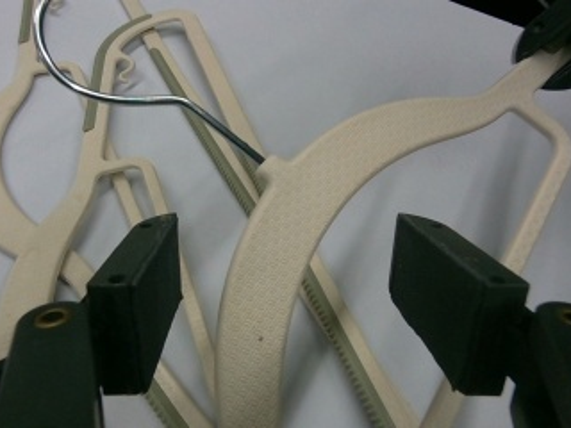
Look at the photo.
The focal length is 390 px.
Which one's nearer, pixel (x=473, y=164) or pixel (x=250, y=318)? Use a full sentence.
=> Comparing pixel (x=473, y=164) and pixel (x=250, y=318), the smaller distance from the camera belongs to pixel (x=250, y=318).
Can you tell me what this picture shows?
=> Several beige clothes hangers lie on a pale surface, with dark gripper fingers reaching in from the sides of the view.
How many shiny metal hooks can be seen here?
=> Just one.
